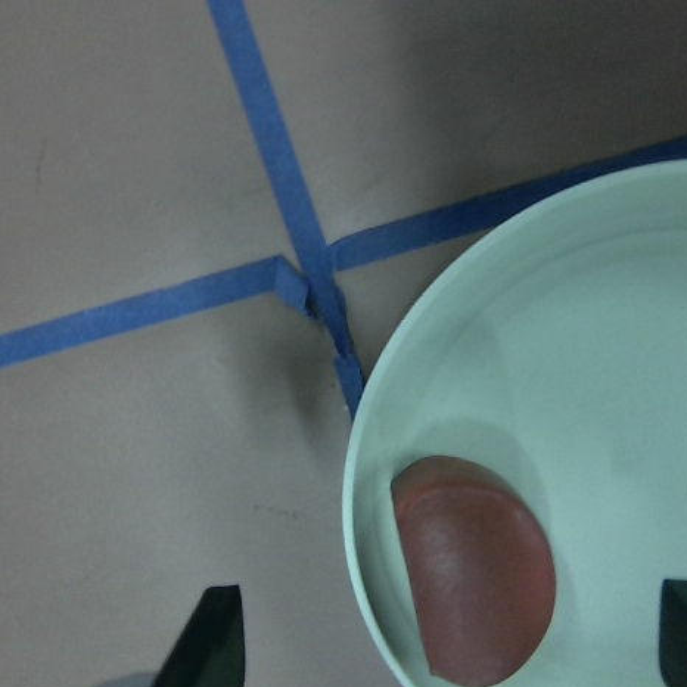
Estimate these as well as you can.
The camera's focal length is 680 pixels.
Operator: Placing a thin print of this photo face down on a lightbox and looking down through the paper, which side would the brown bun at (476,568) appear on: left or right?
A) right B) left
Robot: B) left
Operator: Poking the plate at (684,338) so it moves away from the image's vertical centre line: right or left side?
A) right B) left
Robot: B) left
